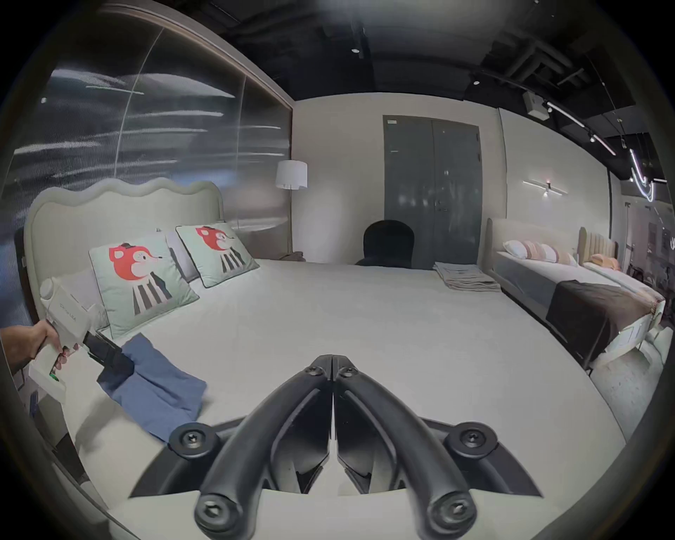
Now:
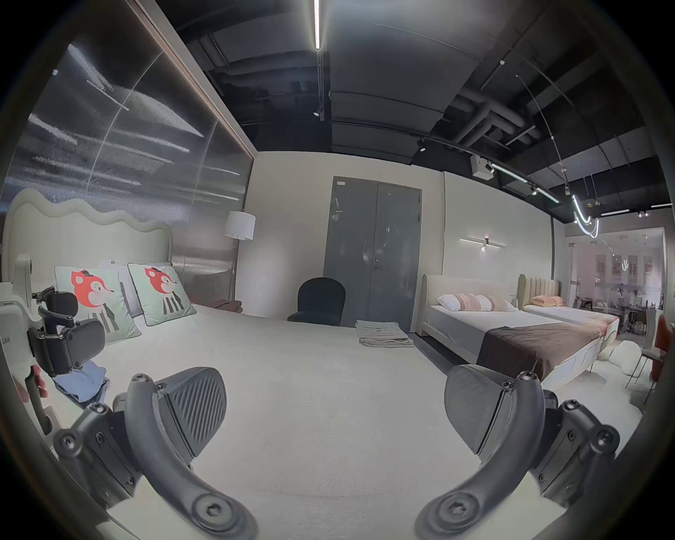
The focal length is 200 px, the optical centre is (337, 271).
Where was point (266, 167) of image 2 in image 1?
[307, 116]
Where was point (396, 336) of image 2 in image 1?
[481, 279]
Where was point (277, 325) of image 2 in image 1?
[351, 271]
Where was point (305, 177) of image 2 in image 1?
[352, 119]
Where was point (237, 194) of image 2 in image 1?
[281, 149]
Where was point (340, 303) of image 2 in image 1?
[409, 246]
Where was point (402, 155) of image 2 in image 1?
[453, 90]
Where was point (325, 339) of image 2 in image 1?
[408, 283]
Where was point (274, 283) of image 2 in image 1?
[333, 232]
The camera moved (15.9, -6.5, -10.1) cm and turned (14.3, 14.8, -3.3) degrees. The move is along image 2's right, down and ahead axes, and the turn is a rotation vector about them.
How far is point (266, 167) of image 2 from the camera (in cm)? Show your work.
In image 1: (307, 116)
Lens distortion: too large to triangulate
Depth: about 282.1 cm
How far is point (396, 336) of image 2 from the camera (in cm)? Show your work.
In image 1: (481, 279)
Lens distortion: too large to triangulate
Depth: about 107.0 cm
